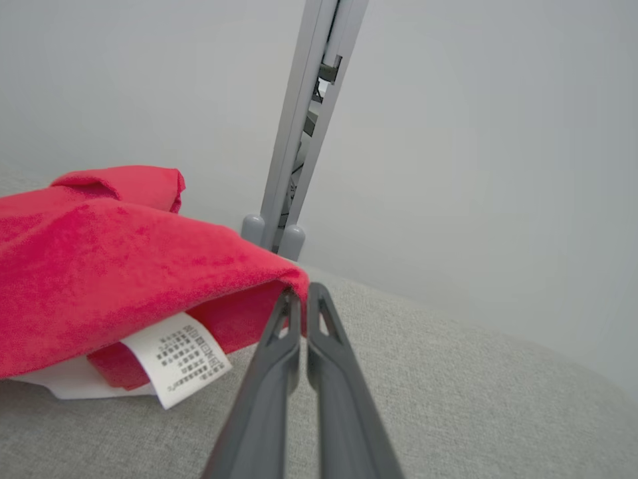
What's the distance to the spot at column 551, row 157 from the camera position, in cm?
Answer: 46.5 cm.
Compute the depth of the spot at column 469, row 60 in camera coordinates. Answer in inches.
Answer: 16.8 in.
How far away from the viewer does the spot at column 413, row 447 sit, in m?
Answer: 0.174 m.
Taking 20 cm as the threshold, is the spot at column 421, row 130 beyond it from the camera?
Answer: Yep.
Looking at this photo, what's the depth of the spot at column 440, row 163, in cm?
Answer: 49.4 cm.
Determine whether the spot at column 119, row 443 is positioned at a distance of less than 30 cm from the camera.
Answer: Yep.
